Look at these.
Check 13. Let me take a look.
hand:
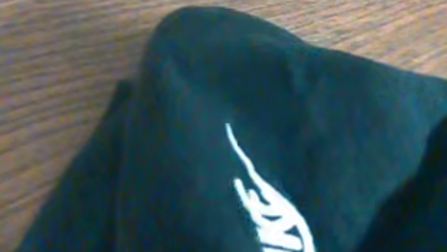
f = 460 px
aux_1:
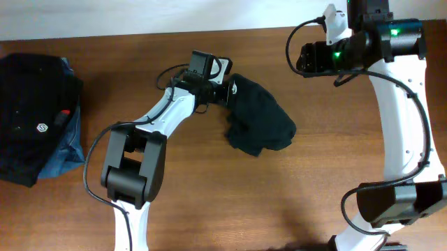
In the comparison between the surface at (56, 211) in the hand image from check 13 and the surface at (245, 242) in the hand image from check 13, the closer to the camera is the surface at (245, 242) in the hand image from check 13.
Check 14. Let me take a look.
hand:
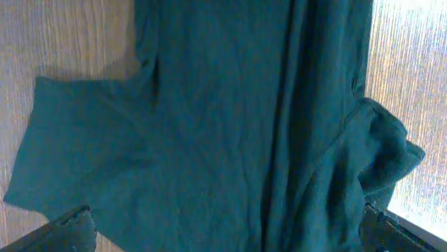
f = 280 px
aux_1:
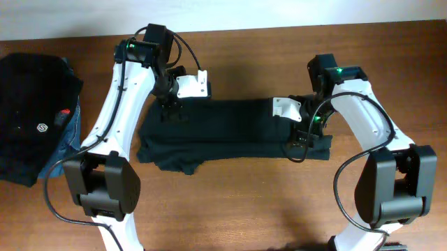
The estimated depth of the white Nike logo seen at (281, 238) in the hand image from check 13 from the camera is 9.4 centimetres.
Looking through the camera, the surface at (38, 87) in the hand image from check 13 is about 14.6 centimetres away.
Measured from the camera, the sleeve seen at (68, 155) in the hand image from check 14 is 25.8 centimetres away.
